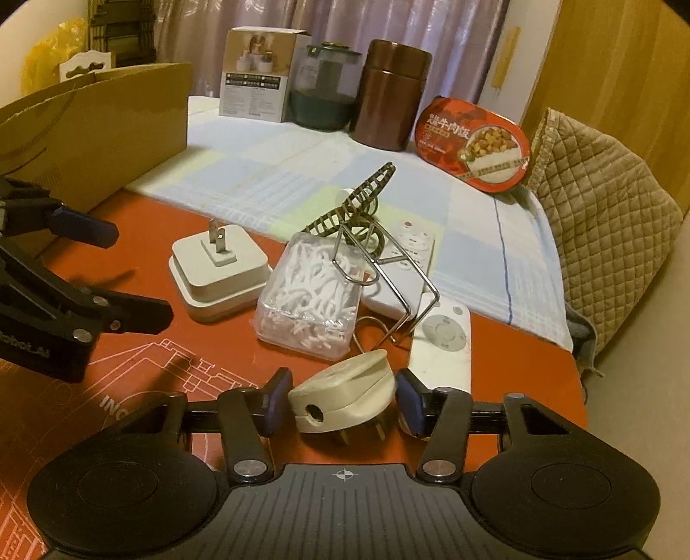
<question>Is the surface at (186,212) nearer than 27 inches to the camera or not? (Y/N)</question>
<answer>Y</answer>
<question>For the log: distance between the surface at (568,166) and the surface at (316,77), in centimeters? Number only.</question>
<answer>47.9</answer>
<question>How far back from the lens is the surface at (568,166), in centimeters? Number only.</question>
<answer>45.1</answer>
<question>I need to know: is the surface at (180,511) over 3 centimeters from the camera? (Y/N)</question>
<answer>Y</answer>
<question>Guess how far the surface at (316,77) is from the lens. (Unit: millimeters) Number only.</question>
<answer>459</answer>
